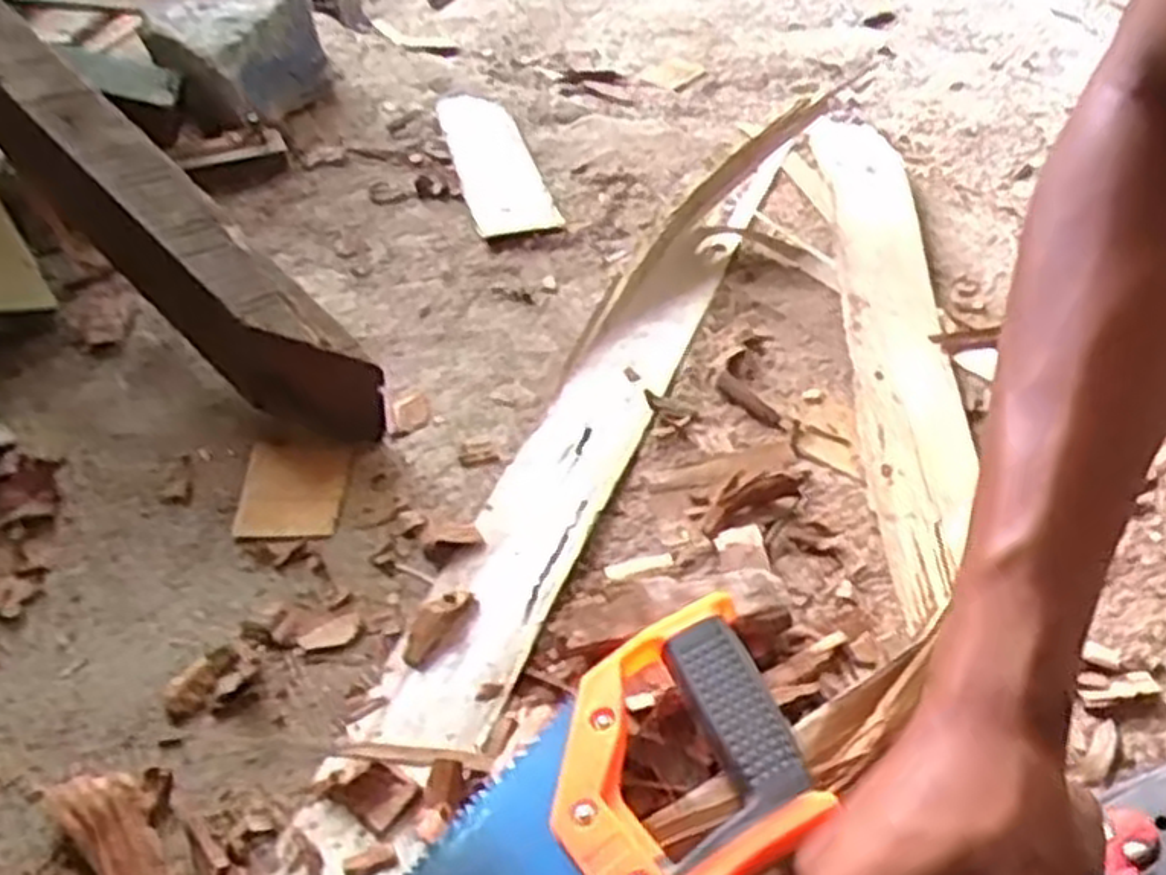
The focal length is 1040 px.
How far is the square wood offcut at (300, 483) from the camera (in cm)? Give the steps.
Edges: (232, 535), (354, 451)
Real size ≈ 8.4 cm
Apparent size = √((354 - 232)² + (535 - 451)²) = 148 px
Distance = focal length × real size / apparent size = 1040 × 8.4 / 148 = 59.0 cm
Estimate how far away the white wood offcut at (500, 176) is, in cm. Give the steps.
Edges: (467, 95), (523, 233)
Real size ≈ 12.0 cm
Apparent size = √((523 - 467)² + (233 - 95)²) = 149 px
Distance = focal length × real size / apparent size = 1040 × 12.0 / 149 = 83.8 cm
